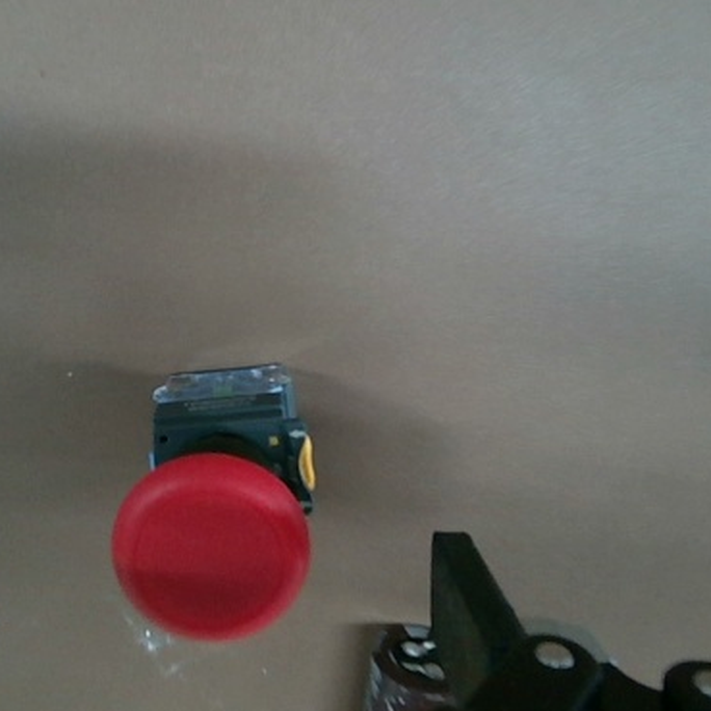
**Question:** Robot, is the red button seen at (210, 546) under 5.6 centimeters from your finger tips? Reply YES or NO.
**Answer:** YES

